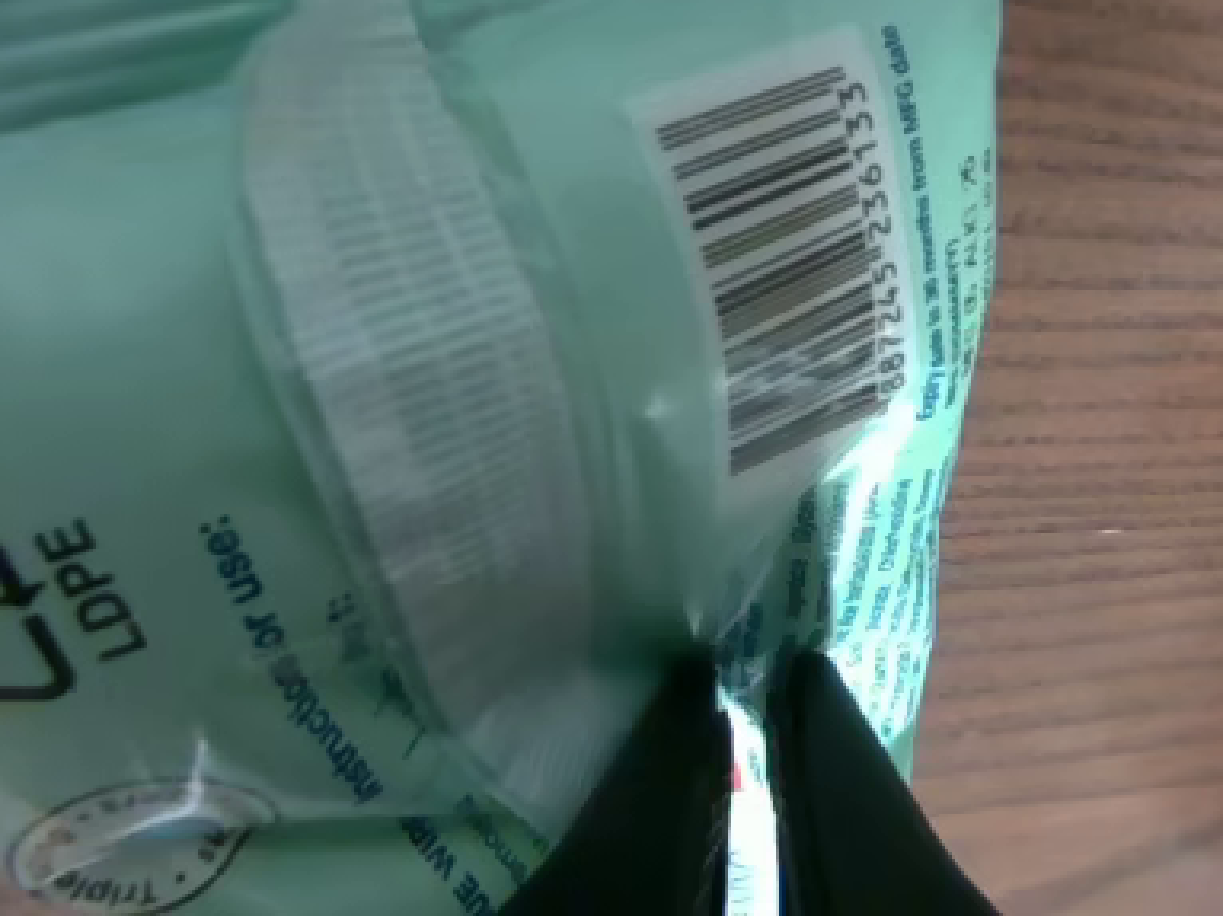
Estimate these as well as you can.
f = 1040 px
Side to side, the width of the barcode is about 0.016 m.
